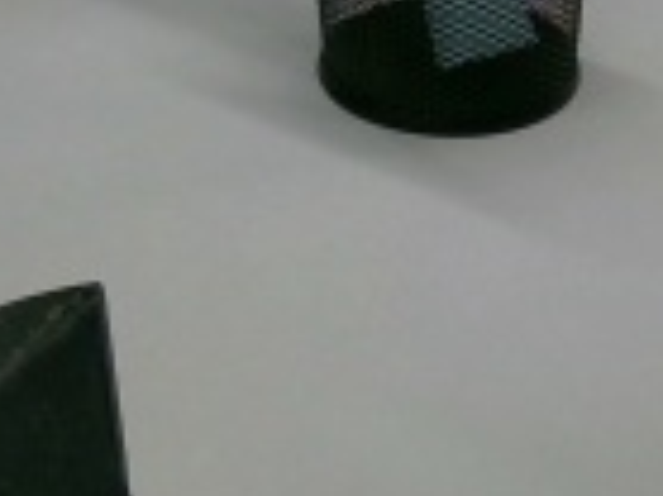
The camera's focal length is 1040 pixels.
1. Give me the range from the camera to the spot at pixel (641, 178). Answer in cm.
about 28.0cm
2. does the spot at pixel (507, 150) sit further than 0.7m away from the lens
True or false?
false
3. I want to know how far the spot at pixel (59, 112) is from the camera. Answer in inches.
about 12.6in
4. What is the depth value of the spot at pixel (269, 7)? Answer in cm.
about 37.5cm
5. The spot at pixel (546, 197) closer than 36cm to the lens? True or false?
true
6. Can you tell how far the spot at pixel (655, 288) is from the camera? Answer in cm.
about 24.3cm
